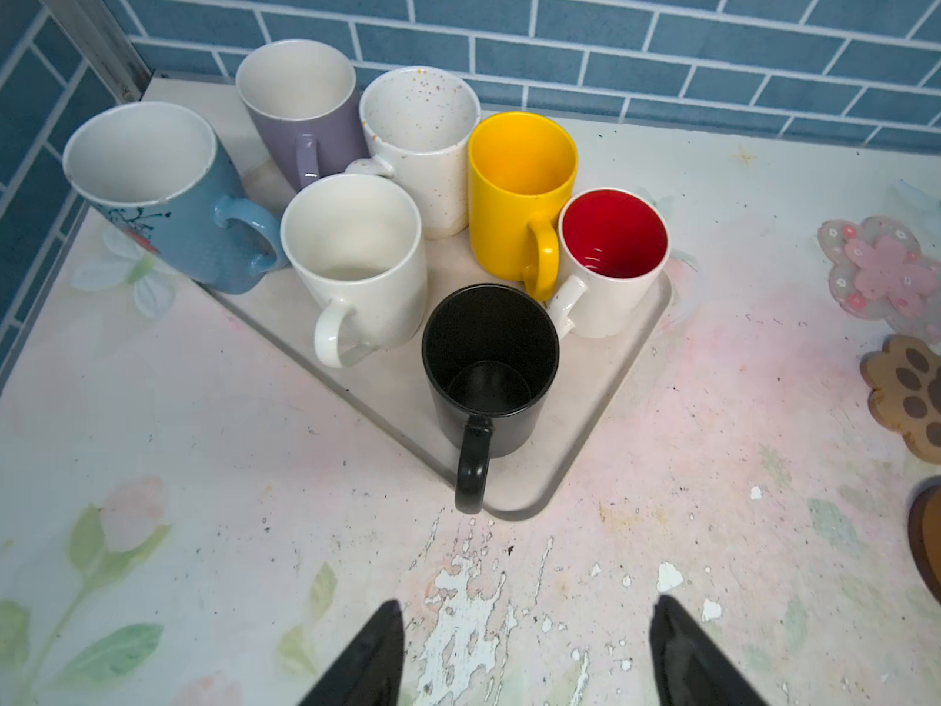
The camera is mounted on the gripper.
After a vertical flip (top swapped with bottom), which half of the image would the red-lined mug seen at (x=613, y=231) be in, left or right?
1. left
2. right
2.
If the gripper visits the red-lined mug seen at (x=613, y=231) and then comes home, is the outward part of the trip rightward as seen from the wrist camera?
1. no
2. yes
2.
If they were exactly equal in size, which would fill more of the frame: the handle seen at (x=479, y=428) or the red-lined mug seen at (x=613, y=231)?
1. the red-lined mug
2. the handle
2.
For a time-of-flight sensor at the lens, would the red-lined mug seen at (x=613, y=231) or the handle seen at (x=479, y=428) return its echo earlier? Choose the red-lined mug seen at (x=613, y=231) or the handle seen at (x=479, y=428).
1. the handle
2. the red-lined mug
1.
